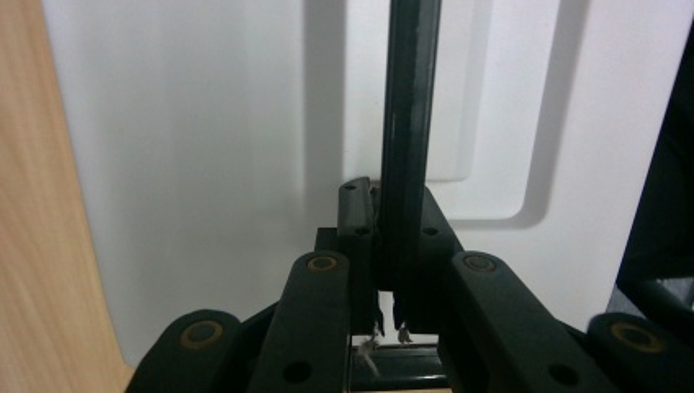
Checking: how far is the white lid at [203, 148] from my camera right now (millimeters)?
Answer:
162
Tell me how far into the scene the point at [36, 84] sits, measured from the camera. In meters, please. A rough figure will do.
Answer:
0.24
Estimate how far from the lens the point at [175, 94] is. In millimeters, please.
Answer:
153
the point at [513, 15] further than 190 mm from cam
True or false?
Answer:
false
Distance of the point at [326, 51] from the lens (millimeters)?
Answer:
148
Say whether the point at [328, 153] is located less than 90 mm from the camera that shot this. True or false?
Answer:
false
